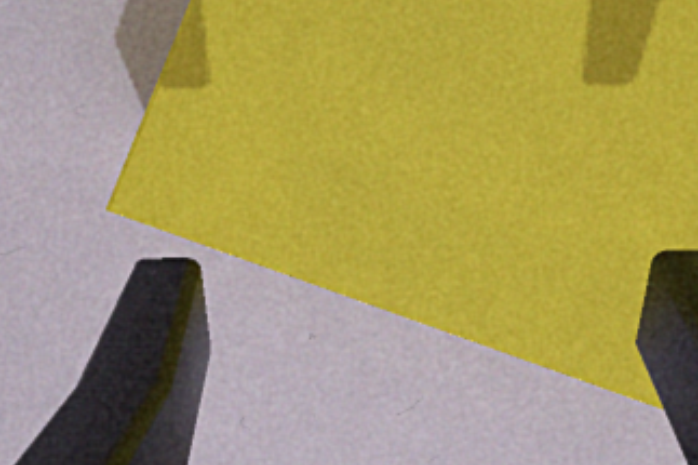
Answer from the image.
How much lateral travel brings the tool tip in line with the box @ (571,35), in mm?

Right by 28 mm

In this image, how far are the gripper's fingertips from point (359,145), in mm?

About 43 mm

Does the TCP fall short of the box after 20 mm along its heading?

Yes

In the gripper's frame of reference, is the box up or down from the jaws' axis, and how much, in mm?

Up by 25 mm

